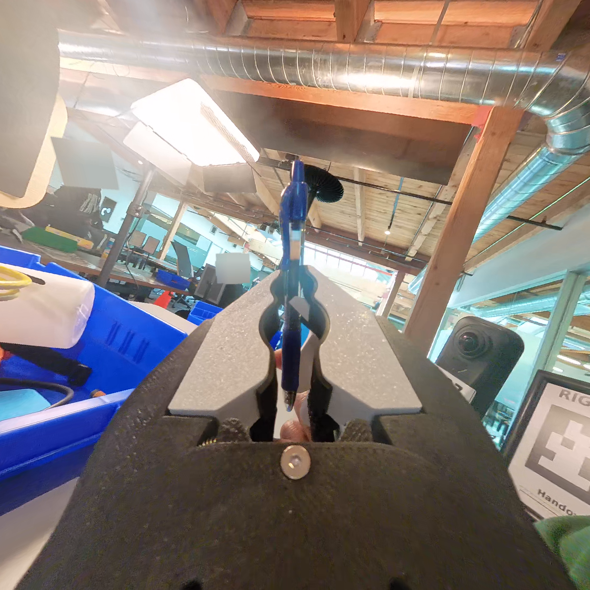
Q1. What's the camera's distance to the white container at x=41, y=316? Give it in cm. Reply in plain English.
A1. Seen from the camera, the white container at x=41, y=316 lies at a depth of 22.5 cm.

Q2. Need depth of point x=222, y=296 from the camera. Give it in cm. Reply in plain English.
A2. From the lens, point x=222, y=296 is about 236.2 cm away.

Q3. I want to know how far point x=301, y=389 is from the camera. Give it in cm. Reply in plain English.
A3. Along the camera's viewing axis, point x=301, y=389 is 17.3 cm out.

